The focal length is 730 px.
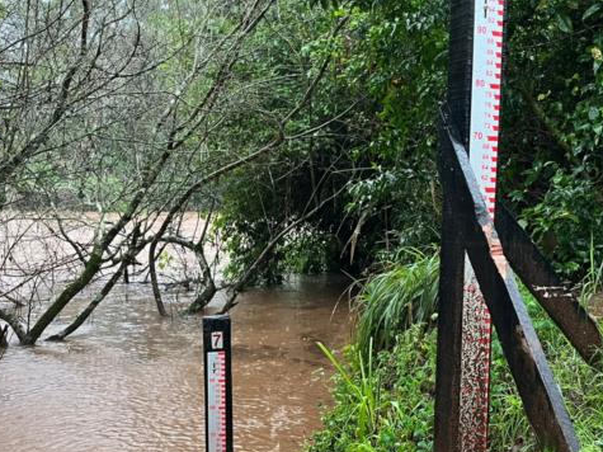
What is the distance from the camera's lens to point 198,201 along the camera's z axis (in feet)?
33.6

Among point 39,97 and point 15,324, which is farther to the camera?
point 15,324

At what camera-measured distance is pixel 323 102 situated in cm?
890

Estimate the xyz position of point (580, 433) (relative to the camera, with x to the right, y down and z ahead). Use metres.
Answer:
(1.04, 0.77, 2.64)

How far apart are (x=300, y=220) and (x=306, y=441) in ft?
15.3

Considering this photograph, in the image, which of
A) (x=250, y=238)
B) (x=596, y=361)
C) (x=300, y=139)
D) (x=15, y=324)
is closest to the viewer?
(x=596, y=361)

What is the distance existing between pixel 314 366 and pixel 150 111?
11.2ft

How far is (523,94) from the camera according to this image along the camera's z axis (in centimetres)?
537

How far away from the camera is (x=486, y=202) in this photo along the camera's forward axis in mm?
2506

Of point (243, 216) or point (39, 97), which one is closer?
point (39, 97)

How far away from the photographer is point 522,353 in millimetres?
2201

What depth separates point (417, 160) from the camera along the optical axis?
654 centimetres

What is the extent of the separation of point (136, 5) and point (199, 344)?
3.62 m

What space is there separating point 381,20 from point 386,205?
239 centimetres

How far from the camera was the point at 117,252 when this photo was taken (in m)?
8.64

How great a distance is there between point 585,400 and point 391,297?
2.12 meters

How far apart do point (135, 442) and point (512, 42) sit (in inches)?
159

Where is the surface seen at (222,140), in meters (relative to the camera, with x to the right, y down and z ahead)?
(-1.00, -1.10, 9.47)

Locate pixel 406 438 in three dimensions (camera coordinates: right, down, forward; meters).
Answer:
(0.50, 1.01, 3.42)

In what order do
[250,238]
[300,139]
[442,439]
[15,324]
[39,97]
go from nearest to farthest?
[442,439]
[39,97]
[15,324]
[300,139]
[250,238]

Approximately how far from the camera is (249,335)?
27.3 ft

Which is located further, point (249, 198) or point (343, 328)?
point (249, 198)

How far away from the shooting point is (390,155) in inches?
276
